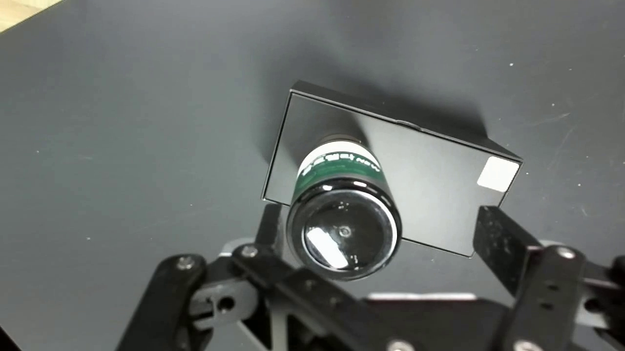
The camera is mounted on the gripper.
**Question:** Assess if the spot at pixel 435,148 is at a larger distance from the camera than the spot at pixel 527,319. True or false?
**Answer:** true

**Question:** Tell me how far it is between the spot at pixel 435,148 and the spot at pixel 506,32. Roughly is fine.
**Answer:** approx. 14 cm

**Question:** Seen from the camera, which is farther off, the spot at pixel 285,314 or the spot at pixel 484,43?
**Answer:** the spot at pixel 484,43

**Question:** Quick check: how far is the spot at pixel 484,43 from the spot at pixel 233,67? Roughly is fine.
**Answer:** approx. 24 cm

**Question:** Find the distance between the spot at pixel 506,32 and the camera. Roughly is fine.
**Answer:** approx. 33 cm

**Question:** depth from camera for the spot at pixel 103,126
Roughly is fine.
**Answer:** approx. 38 cm

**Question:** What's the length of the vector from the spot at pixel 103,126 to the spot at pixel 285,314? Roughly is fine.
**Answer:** approx. 37 cm

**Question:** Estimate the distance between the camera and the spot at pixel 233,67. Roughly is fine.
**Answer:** approx. 35 cm

